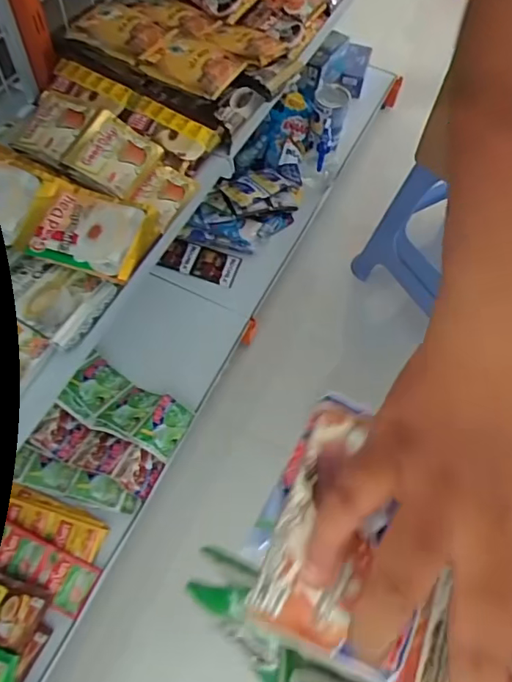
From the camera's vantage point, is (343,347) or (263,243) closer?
(263,243)

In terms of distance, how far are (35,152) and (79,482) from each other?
50.0 centimetres

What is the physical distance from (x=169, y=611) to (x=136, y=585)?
2.82 inches

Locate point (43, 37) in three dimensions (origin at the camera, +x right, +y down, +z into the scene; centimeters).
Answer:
(-27.8, -39.8, 68.8)

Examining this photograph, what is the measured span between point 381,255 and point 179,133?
23.51 inches

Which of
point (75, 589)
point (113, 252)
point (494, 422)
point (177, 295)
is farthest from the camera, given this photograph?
point (177, 295)

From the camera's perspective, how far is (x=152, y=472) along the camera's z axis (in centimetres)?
86.5

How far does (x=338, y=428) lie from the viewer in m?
0.232

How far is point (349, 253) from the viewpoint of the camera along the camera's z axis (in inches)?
61.21

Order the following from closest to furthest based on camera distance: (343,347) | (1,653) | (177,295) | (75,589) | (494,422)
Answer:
(494,422) < (1,653) < (75,589) < (177,295) < (343,347)

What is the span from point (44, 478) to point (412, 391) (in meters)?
0.789

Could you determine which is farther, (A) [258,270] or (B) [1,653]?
(A) [258,270]

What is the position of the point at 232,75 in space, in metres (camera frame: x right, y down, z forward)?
(-0.031, -0.354, 0.701)

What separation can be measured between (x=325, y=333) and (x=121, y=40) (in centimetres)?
114.9

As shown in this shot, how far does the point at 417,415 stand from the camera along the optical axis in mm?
195

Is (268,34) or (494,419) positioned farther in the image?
(268,34)

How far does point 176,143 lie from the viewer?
2.172 feet

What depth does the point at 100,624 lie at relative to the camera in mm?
867

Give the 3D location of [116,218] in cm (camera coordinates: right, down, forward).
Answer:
(-14.5, -12.7, 54.4)

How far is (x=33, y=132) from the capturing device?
1.993ft

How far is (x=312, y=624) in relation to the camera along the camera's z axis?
20.9cm

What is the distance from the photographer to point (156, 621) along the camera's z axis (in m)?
0.886

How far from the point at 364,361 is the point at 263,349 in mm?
357
